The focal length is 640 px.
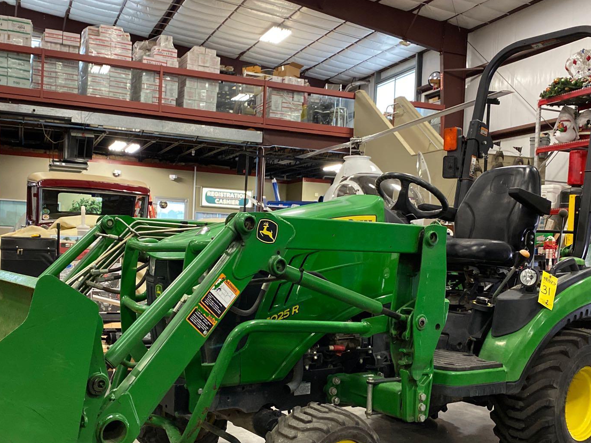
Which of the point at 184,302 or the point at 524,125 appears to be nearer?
the point at 184,302

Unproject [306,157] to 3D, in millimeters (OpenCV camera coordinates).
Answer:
(232, -1355, 13862)

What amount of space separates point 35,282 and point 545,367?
2303 mm

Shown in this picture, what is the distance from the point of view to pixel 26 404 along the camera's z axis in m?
1.68

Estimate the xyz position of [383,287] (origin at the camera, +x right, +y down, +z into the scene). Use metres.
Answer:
(0.39, 0.29, 2.85)

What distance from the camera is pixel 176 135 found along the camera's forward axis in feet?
37.5

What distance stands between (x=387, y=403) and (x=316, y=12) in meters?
13.6

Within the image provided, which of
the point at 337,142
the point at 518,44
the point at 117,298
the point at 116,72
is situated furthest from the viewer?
the point at 337,142

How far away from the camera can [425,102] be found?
15170mm

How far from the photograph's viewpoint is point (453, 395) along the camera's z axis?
2697mm

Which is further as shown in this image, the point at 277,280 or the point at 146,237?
the point at 146,237

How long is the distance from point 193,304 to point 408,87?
54.5ft

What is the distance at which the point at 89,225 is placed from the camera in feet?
24.7

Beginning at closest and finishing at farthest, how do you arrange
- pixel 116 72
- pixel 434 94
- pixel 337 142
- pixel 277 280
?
pixel 277 280 → pixel 116 72 → pixel 337 142 → pixel 434 94

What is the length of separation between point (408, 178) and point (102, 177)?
638 cm

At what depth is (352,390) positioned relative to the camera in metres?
2.71

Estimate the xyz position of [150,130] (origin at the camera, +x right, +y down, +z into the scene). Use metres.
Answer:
(-2.52, -1.57, 11.12)

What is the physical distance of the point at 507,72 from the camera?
550 inches

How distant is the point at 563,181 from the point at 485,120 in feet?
23.1

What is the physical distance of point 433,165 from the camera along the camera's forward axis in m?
12.1

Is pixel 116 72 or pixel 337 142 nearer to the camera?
pixel 116 72

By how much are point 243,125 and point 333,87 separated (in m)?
8.52

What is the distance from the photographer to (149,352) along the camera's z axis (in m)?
1.99
